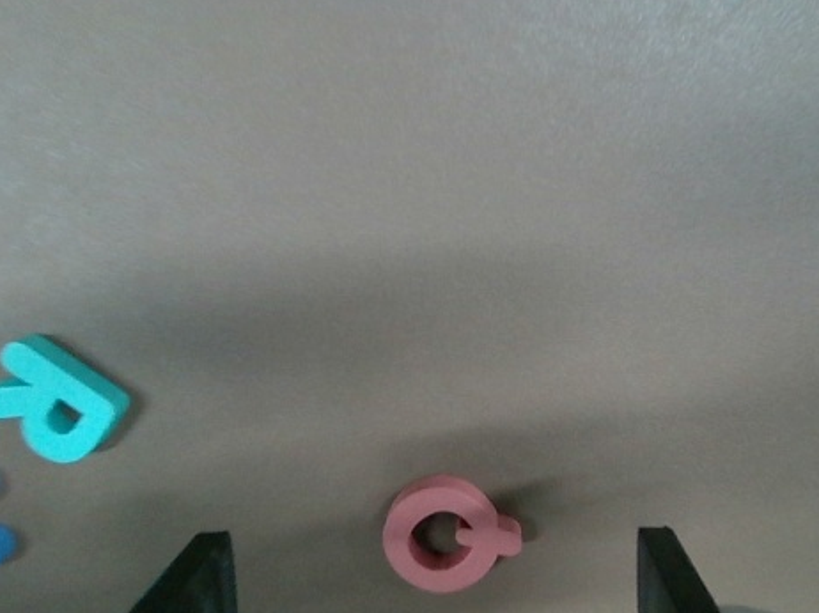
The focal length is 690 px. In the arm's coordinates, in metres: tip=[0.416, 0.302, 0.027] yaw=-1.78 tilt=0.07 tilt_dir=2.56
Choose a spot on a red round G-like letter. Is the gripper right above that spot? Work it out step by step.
Red round G-like letter: pixel (449, 532)
Where the gripper would land: (445, 487)
Gap right in the picture: about 0.001 m
Gap up in the picture: about -0.017 m
Picture right, in the arm's axes = (cos(yaw), sin(yaw)) = (cos(-1.78), sin(-1.78)) = (-0.208, -0.978)
Picture up, in the arm's axes = (-sin(yaw), cos(yaw)) = (0.978, -0.208)
Move = gap right * picture right + gap up * picture up = 0.001 * (-0.208, -0.978) + (-0.017) * (0.978, -0.208) = (-0.017, 0.003) m
Goal = tip + move = (0.416, 0.302) + (-0.017, 0.003) = (0.399, 0.305) m
Distance to move = sqrt((-0.017)^2 + 0.003^2) = 0.017 m
Lined up (within 0.02 m)? 0.017 < 0.02, so yes
